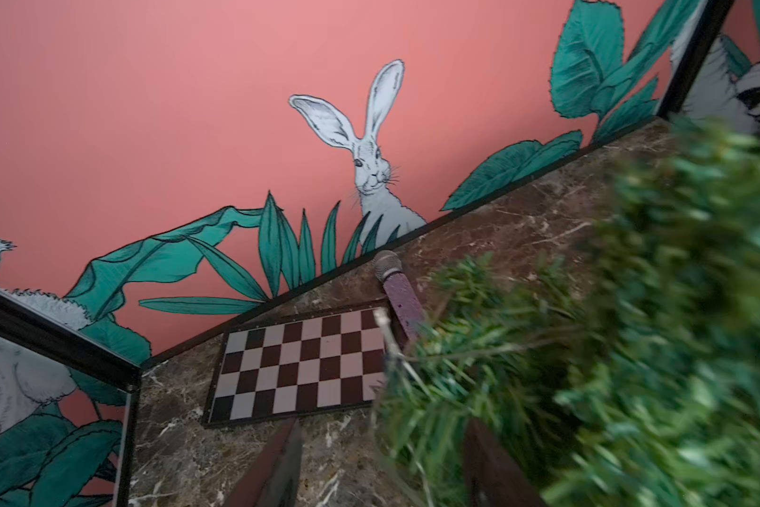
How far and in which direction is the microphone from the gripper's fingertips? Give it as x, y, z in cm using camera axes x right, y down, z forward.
(1.5, -2.5, 42.4)
